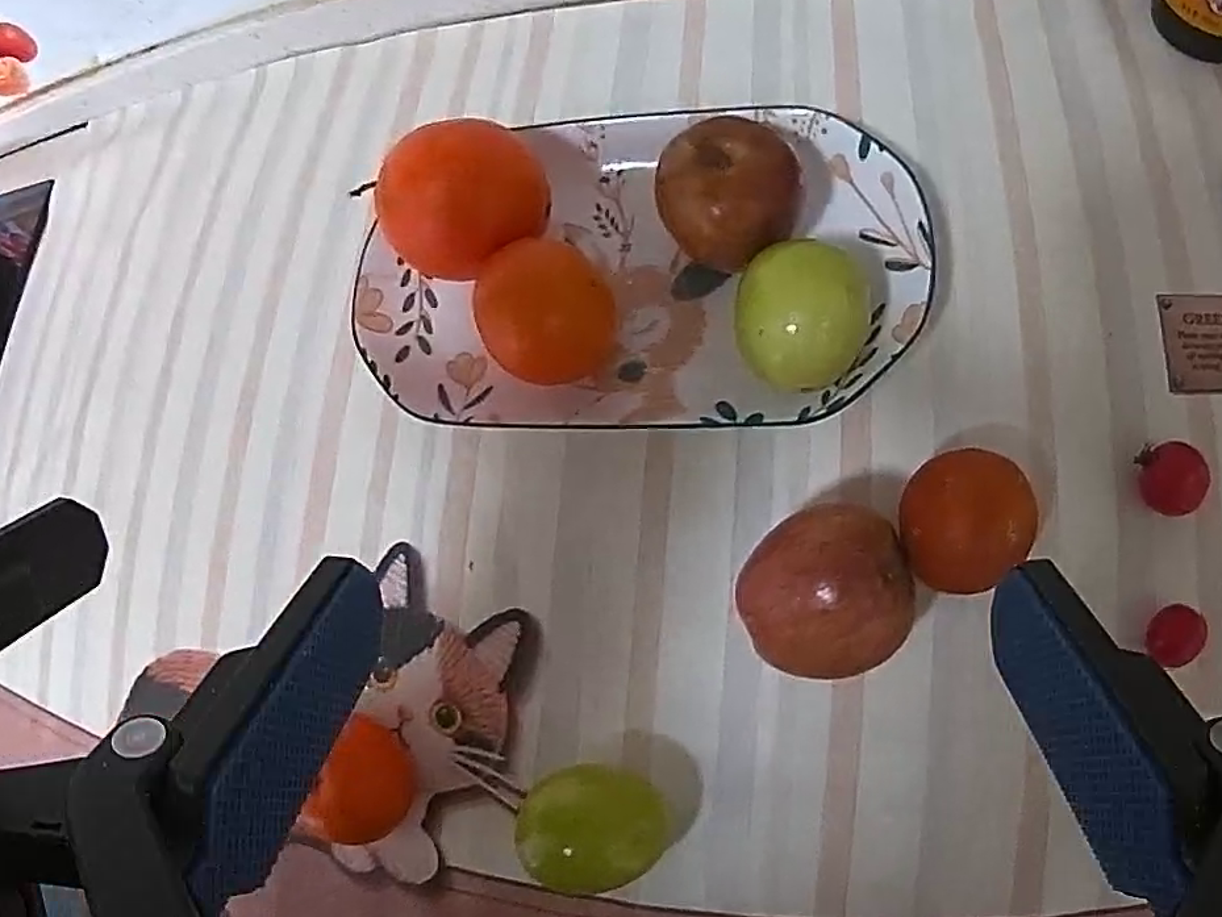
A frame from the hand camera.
Would the green apple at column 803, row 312 sit on the left once the photo is rotated through 180 degrees?
A: yes
B: no
Answer:
A: yes
In a Cartesian frame with y pointing up over the image, would subtracting the y of the small red fruit at column 1175, row 479 from the y of the green apple give a positive or negative number?
A: positive
B: negative
Answer:
A: positive
If the small red fruit at column 1175, row 479 and the green apple were accidentally swapped, on which side of the small red fruit at column 1175, row 479 would the green apple then be, right or left?
A: left
B: right
Answer:
B: right
